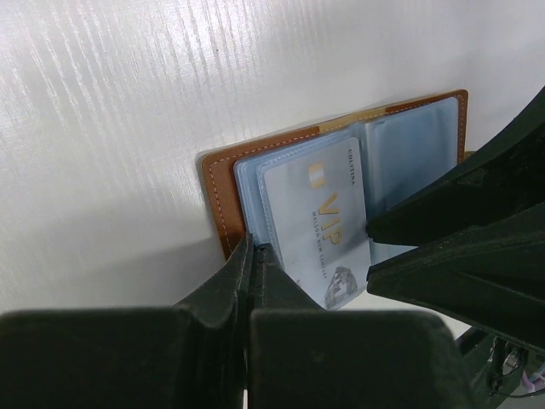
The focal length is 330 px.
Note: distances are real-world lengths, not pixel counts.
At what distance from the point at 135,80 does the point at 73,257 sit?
0.068 meters

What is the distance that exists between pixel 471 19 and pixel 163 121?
0.611 ft

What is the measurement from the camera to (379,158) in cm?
16.8

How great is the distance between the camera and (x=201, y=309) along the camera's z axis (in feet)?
0.249

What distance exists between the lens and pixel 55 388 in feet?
0.095

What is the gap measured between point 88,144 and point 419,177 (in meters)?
0.162

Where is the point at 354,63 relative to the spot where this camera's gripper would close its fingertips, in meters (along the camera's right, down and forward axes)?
(0.045, -0.088, 0.010)

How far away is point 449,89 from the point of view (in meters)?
0.198

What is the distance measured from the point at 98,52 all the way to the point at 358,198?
0.410ft

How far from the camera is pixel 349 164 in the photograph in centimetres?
15.9

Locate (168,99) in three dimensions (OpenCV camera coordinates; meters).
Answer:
(-0.039, -0.040, 0.123)

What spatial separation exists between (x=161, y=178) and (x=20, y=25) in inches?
2.41

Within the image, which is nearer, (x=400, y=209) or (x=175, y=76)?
(x=175, y=76)

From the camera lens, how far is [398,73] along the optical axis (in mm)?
175

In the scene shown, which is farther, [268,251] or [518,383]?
[518,383]

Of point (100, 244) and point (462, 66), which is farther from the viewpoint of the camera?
point (462, 66)

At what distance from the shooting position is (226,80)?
13.1 cm

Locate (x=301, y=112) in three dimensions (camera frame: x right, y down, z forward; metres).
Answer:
(0.012, -0.044, 0.152)

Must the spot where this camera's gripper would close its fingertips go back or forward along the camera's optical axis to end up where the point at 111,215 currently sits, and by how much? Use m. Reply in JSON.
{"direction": "back", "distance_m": 0.026}

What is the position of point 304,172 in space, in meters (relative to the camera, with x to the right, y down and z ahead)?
(0.013, -0.016, 0.148)

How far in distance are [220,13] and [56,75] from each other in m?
0.061

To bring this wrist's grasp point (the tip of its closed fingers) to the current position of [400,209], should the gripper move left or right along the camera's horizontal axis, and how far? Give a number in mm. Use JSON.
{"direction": "right", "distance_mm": 69}

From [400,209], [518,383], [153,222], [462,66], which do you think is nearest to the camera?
[153,222]

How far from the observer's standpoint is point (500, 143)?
0.143 m

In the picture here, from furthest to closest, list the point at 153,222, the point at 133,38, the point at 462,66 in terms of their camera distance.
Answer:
the point at 462,66, the point at 153,222, the point at 133,38

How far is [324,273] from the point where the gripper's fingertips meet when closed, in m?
0.040

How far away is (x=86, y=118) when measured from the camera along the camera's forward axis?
0.112m
